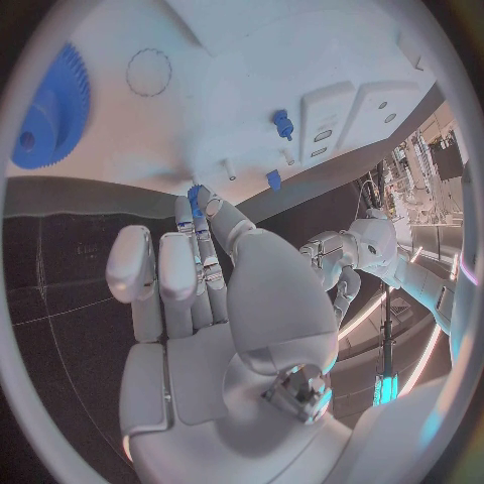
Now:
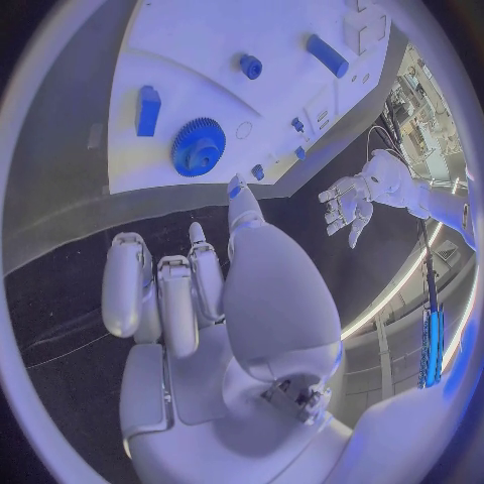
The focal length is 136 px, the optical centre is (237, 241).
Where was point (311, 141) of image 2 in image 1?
[293, 168]
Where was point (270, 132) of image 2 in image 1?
[225, 115]
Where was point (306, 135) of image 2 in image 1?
[290, 153]
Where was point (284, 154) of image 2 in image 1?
[248, 170]
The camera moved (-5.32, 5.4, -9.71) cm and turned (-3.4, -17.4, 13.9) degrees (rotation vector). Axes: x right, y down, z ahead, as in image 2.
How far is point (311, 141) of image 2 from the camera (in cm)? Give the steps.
In image 1: (293, 168)
Lens distortion: too large to triangulate
Depth by eye ≈ 26.9 cm
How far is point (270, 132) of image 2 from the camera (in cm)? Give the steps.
In image 1: (225, 115)
Lens distortion: too large to triangulate
Depth by eye ≈ 17.9 cm
